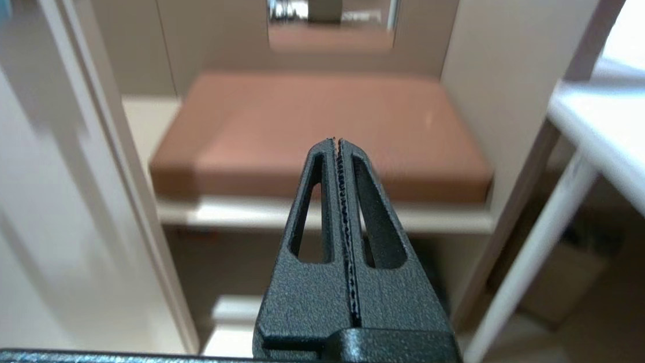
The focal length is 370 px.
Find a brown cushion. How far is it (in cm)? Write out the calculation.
Position in the image: (253, 119)
Opposite edges: (165, 134), (473, 139)
Size in the image = √((473 − 165)² + (139 − 134)²) = 308 px
Real size ≈ 66.3 cm
Depth = focal length × real size ÷ size in the image = 370 × 66.3 ÷ 308 = 79.6 cm
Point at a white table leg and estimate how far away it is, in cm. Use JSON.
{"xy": [578, 176], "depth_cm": 55.0}
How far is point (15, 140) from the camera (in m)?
0.516
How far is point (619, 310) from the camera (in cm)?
104.4
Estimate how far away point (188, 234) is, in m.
1.158
